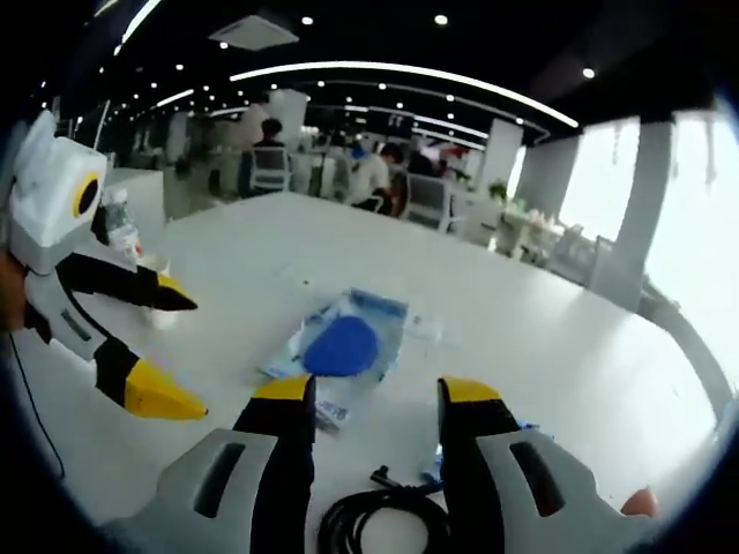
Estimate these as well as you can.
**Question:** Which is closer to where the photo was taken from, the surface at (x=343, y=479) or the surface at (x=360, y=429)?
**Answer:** the surface at (x=343, y=479)

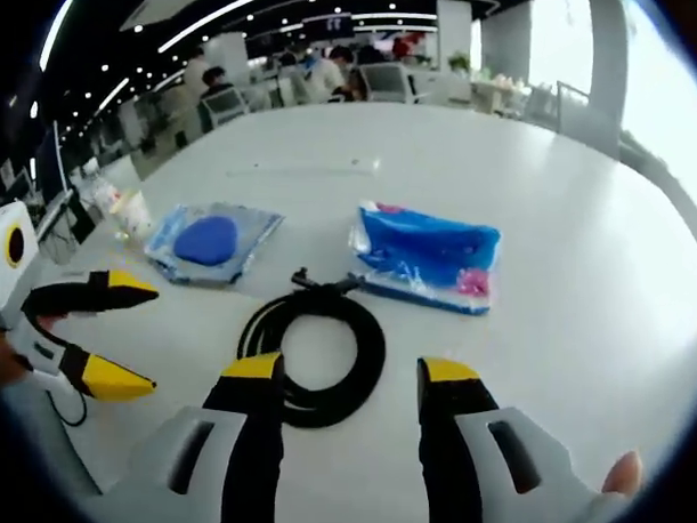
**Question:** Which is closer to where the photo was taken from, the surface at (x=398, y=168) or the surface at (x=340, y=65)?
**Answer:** the surface at (x=398, y=168)

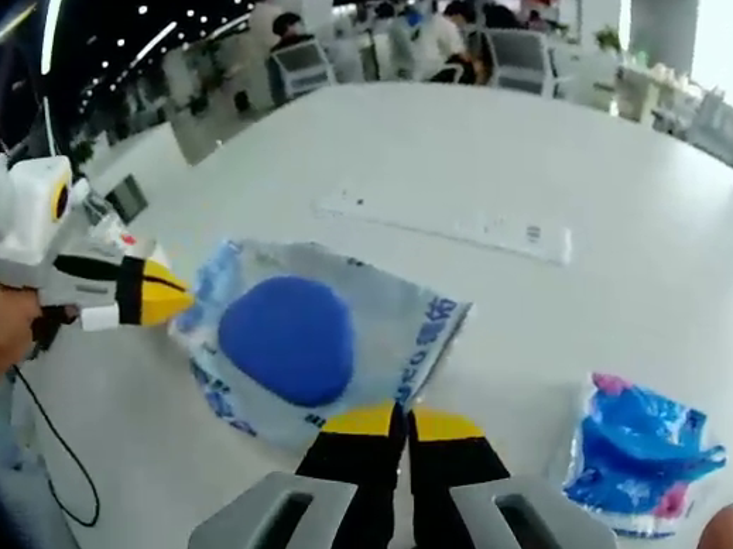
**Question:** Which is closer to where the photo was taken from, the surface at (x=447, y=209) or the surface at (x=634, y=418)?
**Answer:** the surface at (x=634, y=418)

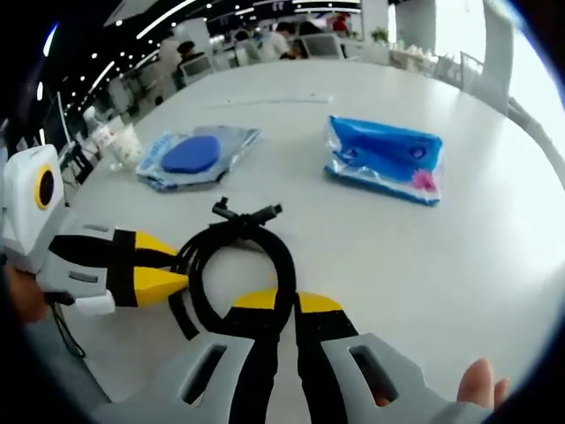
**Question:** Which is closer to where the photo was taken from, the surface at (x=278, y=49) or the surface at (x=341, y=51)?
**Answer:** the surface at (x=341, y=51)

